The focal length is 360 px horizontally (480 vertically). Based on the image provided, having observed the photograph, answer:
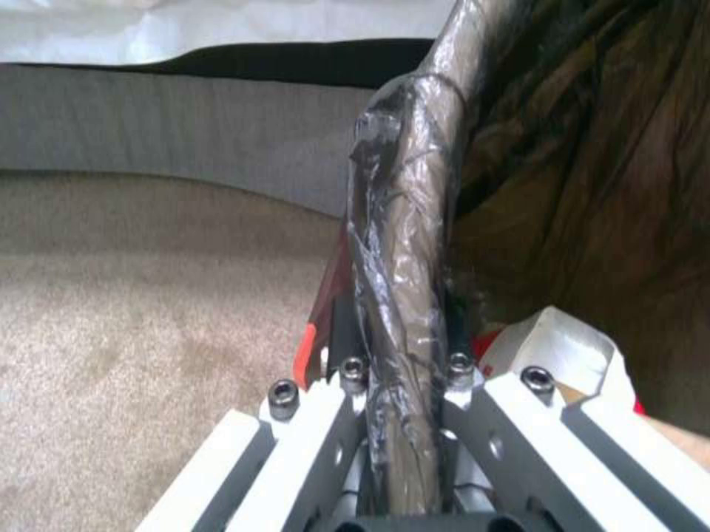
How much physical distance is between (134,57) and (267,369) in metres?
0.276

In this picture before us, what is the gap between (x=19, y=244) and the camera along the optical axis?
0.482 meters

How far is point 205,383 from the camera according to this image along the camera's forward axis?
42.7 cm

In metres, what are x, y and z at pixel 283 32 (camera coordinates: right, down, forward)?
(-0.060, -0.151, 0.307)

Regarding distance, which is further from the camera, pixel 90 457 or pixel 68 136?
pixel 68 136

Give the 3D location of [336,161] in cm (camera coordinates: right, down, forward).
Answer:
(-2.4, -11.2, 50.4)

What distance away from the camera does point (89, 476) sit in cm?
37.0

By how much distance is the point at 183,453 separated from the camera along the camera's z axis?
1.272 feet

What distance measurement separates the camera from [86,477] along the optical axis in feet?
1.211

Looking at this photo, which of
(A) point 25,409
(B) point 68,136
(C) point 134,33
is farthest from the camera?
(B) point 68,136

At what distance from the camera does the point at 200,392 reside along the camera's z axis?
420mm

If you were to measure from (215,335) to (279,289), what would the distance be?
9.5 cm

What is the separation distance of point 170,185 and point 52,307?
0.684 ft

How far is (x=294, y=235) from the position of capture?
1.804 feet

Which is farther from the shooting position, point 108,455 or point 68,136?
point 68,136

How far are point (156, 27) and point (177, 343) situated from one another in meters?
0.273

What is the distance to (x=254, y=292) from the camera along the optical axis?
0.495 meters

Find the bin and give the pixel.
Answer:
(415,243)
